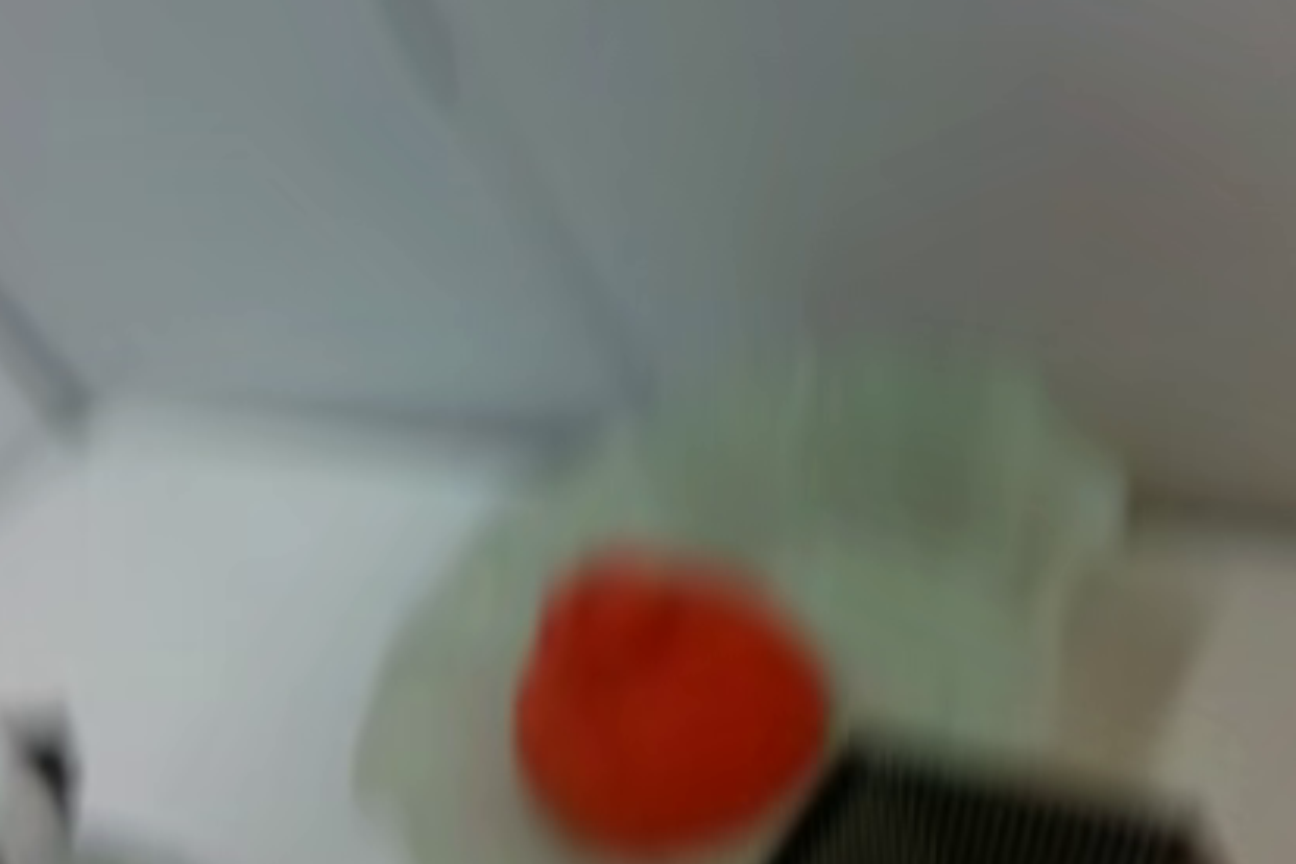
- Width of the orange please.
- around 8.1 cm
